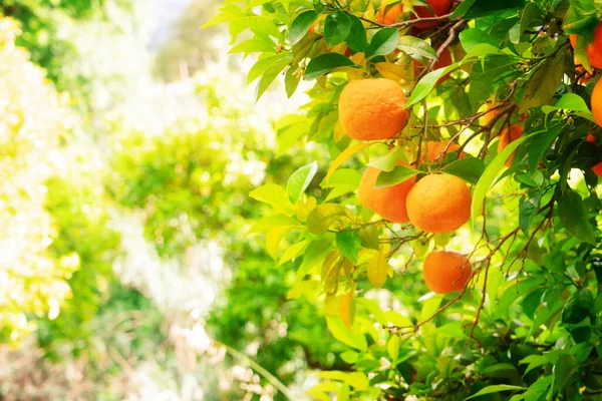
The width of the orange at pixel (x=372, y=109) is 0.076 metres.
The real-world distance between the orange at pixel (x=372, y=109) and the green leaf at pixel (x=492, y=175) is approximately 0.167 metres.
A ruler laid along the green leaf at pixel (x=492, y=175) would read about 0.097 metres.
